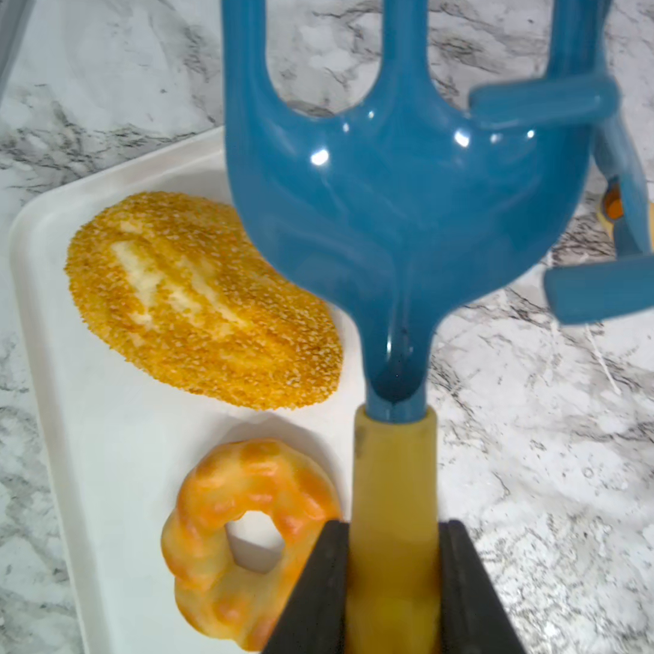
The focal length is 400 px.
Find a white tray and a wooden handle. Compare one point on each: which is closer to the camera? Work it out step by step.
White tray: at (127, 432), depth ≈ 24.6 cm
Wooden handle: at (395, 572), depth ≈ 7.1 cm
Depths: 7.1 < 24.6
Closer to the camera: wooden handle
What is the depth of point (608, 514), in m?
0.228
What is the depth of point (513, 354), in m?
0.237
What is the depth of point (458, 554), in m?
0.071
